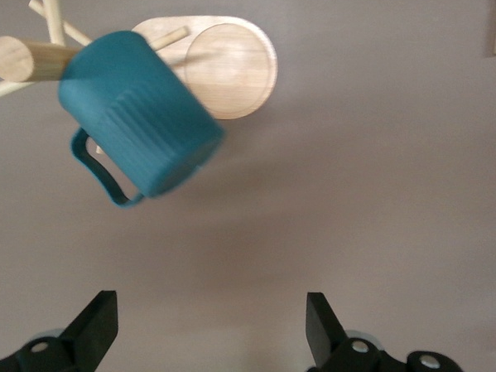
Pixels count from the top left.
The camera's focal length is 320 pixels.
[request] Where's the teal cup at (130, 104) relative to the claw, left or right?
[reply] left
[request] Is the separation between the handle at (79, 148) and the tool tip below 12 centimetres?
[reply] No
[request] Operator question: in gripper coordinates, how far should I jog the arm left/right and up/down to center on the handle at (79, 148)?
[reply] Left: 11.8 centimetres, up: 7.6 centimetres
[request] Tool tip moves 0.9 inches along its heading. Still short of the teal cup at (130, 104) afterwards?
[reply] Yes
